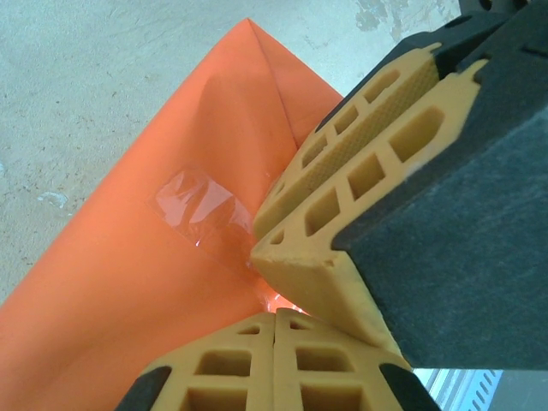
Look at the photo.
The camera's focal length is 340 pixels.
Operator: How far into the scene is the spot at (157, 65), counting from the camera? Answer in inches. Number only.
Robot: 9.8
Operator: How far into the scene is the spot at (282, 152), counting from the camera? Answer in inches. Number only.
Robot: 4.1
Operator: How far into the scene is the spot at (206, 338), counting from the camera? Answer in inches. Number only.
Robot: 3.0
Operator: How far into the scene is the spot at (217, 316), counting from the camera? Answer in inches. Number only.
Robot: 3.5
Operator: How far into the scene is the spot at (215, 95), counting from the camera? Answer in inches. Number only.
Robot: 3.9
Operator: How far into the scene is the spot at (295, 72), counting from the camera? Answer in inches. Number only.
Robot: 4.4
